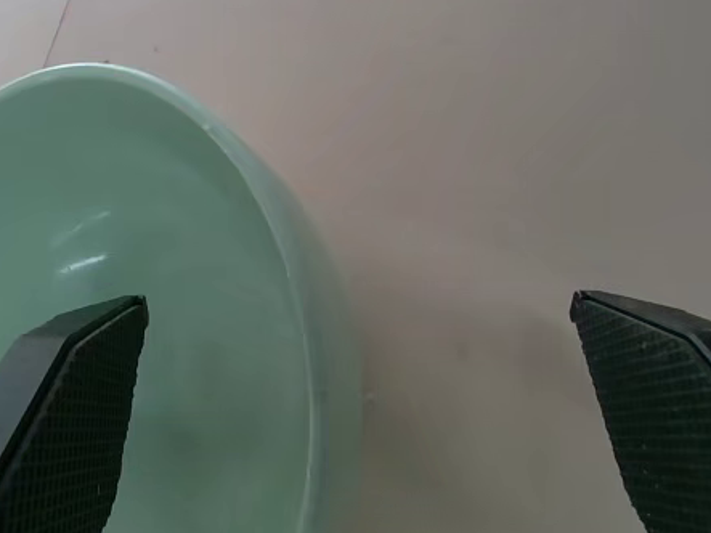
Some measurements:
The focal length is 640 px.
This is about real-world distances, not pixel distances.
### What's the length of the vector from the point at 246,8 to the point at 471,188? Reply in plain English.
Approximately 3.2 inches.

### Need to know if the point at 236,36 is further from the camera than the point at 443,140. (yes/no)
Yes

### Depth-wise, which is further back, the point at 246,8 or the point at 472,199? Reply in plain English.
I'd go with the point at 246,8.

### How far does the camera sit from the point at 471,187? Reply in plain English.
It's 5.4 inches away.

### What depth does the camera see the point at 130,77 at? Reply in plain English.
It's 5.3 inches away.

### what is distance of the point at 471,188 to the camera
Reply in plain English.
5.4 inches, roughly.

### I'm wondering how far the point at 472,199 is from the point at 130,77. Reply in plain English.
About 3.1 inches, straight-line.

